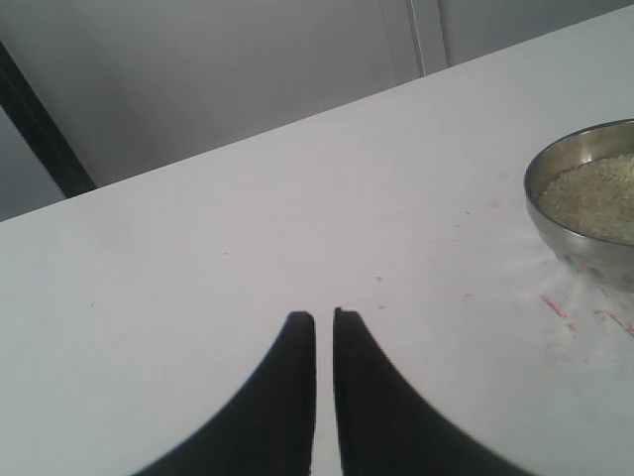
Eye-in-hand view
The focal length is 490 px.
Prompt: Along the viewing direction, how far away is the rice-filled bowl at (584, 212) in m? Format: JSON
Response: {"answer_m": 0.377}

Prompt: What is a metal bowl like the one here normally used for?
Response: Holding or mixing food

Prompt: I'd like the distance from the camera to the point at (373, 266). Answer in m. Format: JSON
Response: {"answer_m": 0.434}

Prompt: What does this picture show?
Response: A mostly empty white tabletop with a few reddish marks, a metal bowl of pale grainy food at the right edge, and dark gripper tips at the bottom.

Prompt: I need to know which is nearer the camera, the point at (492, 251) or the point at (485, 88). Format: JSON
Response: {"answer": "point at (492, 251)"}

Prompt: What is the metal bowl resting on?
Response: The metal bowl is on a white tabletop.

Prompt: camera to the point at (496, 285) longer than camera to the point at (284, 160)? Format: JSON
Response: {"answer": false}

